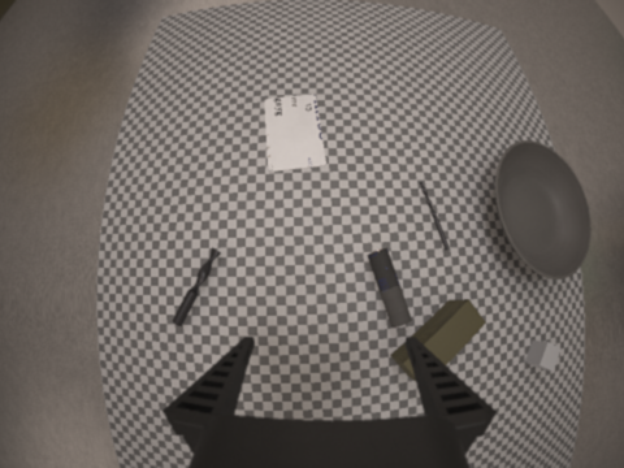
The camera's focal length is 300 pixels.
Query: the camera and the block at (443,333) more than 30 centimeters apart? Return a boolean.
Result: false
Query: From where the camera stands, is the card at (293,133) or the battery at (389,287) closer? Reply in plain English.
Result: Of the card at (293,133) and the battery at (389,287), the shallower in depth is the battery.
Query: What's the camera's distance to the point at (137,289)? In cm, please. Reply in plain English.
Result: The z-distance from the camera to the point at (137,289) is 24.1 centimeters.
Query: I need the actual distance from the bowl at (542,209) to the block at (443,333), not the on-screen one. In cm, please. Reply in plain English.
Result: A straight line from the bowl at (542,209) to the block at (443,333) would be 20.0 centimeters long.
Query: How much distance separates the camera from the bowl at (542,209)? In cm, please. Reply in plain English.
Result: Relative to the camera, the bowl at (542,209) sits at a depth of 26.2 centimeters.
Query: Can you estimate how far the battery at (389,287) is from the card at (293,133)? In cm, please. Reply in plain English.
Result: distance from the card at (293,133) to the battery at (389,287) is roughly 17.0 centimeters
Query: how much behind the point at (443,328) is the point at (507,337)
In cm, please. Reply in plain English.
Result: Relative to the camera, the point at (507,337) is deeper than the point at (443,328) by 3.3 centimeters.
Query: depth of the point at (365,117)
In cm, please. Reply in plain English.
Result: The z-distance from the camera to the point at (365,117) is 28.3 centimeters.
